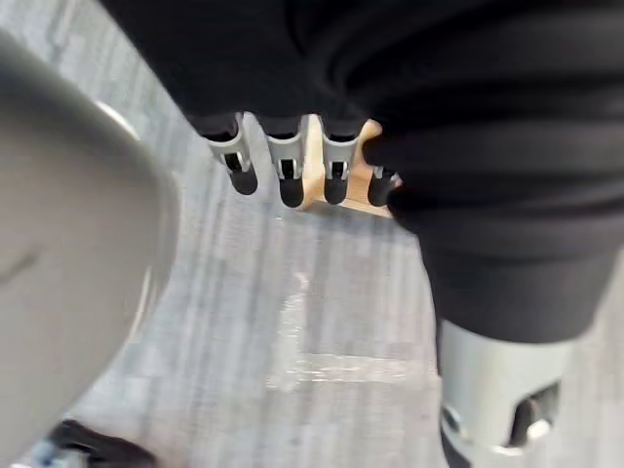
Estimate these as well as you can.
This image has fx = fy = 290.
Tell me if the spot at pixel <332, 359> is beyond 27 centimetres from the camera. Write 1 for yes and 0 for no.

1

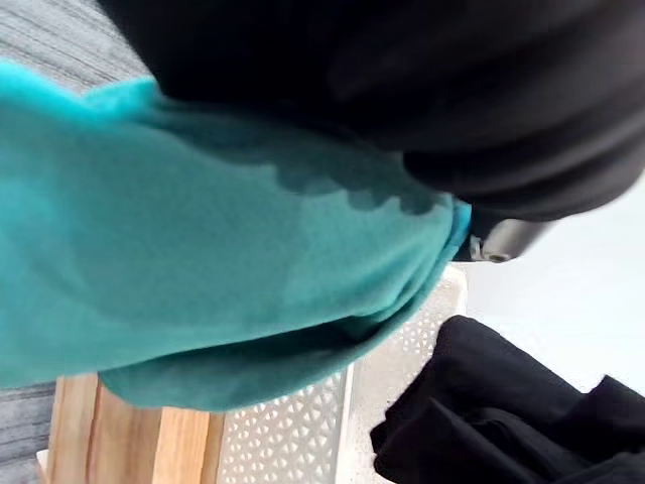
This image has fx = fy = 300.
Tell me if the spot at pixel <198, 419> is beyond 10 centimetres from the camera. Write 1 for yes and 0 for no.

1

